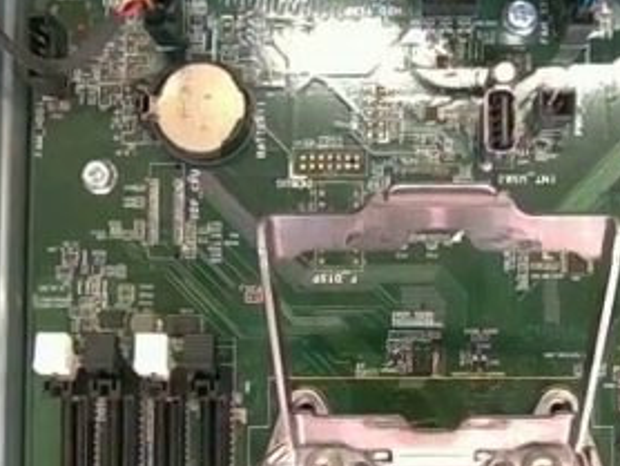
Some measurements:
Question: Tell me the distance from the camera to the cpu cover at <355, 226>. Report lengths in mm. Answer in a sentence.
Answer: The z-distance from the camera to the cpu cover at <355, 226> is 192 mm.

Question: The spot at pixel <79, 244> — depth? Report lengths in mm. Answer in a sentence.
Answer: The depth at the spot at pixel <79, 244> is 204 mm.

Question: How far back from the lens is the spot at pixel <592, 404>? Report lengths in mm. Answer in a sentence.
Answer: As far as I can tell, the spot at pixel <592, 404> is 186 mm from the camera.

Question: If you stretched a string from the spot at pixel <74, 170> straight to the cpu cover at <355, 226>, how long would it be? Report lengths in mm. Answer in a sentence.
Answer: The segment joining the spot at pixel <74, 170> and the cpu cover at <355, 226> has a length of 65 mm.

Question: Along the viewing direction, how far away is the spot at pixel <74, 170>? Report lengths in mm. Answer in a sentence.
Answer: Seen from the camera, the spot at pixel <74, 170> lies at a depth of 206 mm.

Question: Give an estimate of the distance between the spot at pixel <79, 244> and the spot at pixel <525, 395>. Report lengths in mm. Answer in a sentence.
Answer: The direct distance between the spot at pixel <79, 244> and the spot at pixel <525, 395> works out to 104 mm.

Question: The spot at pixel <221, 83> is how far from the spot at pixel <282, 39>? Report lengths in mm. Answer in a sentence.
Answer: As the crow flies, the spot at pixel <282, 39> to the spot at pixel <221, 83> is 18 mm.

